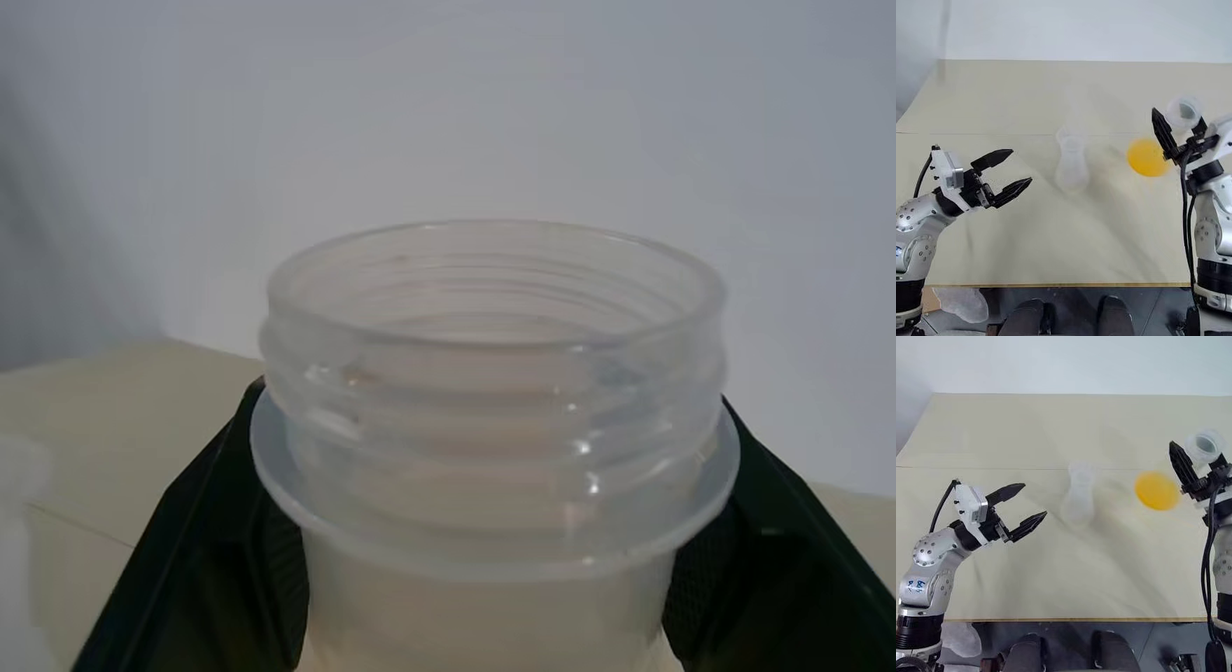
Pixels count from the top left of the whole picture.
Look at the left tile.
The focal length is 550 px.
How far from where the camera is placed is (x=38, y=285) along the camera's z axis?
0.853 meters

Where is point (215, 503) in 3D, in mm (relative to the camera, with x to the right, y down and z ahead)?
(-25, 19, 61)

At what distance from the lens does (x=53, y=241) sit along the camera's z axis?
2.702ft

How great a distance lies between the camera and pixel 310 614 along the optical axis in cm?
7.1

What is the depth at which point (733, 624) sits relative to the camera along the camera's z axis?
64mm

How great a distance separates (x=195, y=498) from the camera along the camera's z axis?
6.2 cm

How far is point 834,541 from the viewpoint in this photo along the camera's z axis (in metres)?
0.061

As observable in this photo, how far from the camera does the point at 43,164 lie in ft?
2.617

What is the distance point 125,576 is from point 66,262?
944 millimetres

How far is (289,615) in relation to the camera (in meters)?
0.066

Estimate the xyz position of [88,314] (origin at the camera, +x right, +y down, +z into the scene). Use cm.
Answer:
(-53.8, -3.2, 84.0)

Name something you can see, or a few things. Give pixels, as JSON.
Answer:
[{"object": "clear threaded-mouth container", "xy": [491, 406]}]
